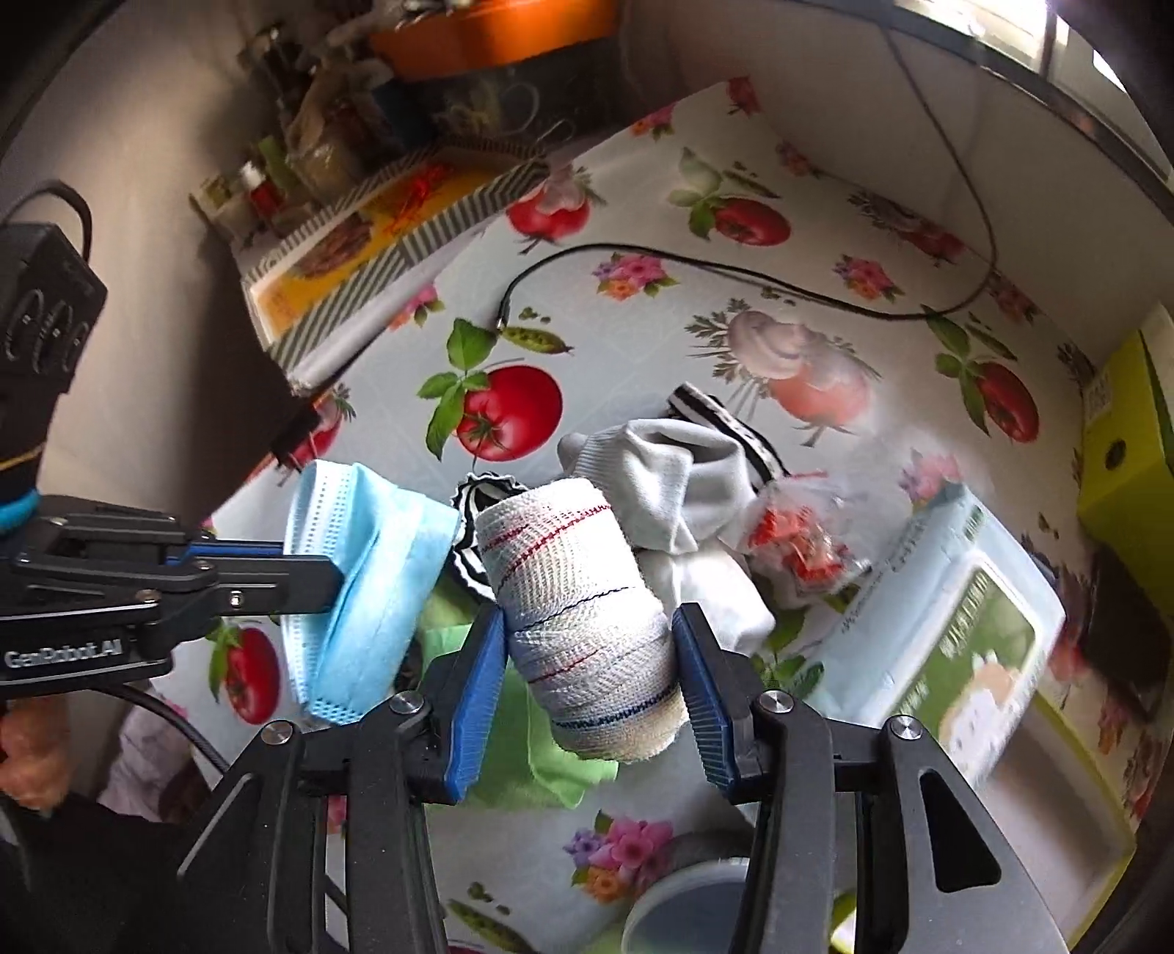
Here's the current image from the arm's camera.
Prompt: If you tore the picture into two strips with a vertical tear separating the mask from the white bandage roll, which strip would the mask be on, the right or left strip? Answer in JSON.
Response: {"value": "left"}

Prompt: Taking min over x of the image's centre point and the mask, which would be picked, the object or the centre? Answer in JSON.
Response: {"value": "the object"}

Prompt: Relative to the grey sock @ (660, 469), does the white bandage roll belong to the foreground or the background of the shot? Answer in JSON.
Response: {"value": "the foreground"}

